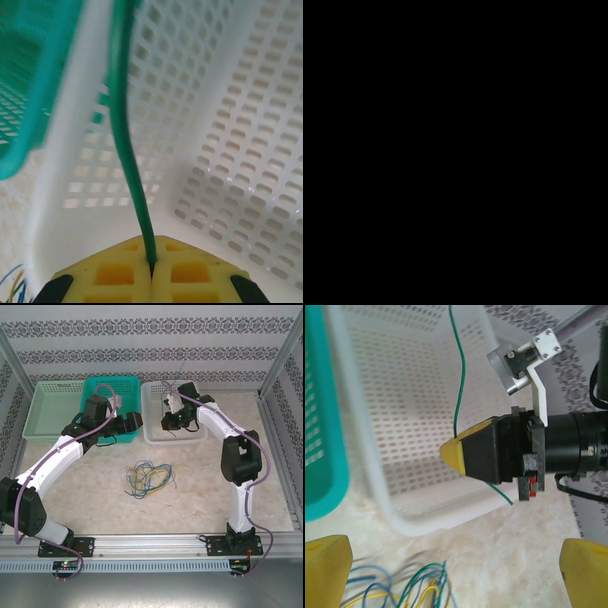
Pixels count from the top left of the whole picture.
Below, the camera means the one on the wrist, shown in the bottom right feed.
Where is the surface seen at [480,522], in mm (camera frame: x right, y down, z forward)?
(41, 113, 426)

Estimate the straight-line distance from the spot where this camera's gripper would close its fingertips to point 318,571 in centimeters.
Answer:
4.6

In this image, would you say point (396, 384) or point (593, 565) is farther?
point (396, 384)

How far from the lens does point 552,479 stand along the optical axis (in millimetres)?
621

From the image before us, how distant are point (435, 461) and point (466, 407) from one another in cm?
11.2

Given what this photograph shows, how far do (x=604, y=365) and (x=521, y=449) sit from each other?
9.3 cm

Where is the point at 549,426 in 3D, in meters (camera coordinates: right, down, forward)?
(0.083, -0.027, 0.223)

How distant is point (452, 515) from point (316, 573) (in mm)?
193

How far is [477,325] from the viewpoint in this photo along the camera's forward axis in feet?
1.366

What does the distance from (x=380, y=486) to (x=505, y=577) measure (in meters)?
0.319

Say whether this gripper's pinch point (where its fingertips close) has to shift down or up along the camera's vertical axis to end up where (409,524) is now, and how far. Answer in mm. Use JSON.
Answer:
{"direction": "down", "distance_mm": 27}

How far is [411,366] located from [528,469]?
29.6 centimetres

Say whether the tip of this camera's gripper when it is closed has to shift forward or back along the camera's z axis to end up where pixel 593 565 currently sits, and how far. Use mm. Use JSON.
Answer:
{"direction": "back", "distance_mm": 20}

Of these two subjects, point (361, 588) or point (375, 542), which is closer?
point (361, 588)

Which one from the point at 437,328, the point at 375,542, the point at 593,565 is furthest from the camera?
the point at 437,328

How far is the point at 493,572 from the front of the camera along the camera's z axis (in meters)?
0.414

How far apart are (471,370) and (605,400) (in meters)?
0.261

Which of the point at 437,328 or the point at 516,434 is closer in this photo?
the point at 516,434

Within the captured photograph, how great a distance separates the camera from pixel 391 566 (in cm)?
30.9

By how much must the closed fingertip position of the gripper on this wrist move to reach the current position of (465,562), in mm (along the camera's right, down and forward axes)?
(13, 129, 290)

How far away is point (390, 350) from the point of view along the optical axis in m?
0.392

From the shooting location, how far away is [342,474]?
20.0 cm

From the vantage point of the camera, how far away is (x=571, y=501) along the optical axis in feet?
2.379

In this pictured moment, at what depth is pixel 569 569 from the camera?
8.8 cm

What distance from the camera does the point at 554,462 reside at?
8.67 inches

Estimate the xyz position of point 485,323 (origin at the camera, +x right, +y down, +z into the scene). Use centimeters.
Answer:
(4.8, -22.0, 41.1)

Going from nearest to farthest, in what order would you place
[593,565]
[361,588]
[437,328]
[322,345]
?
[593,565] < [322,345] < [361,588] < [437,328]
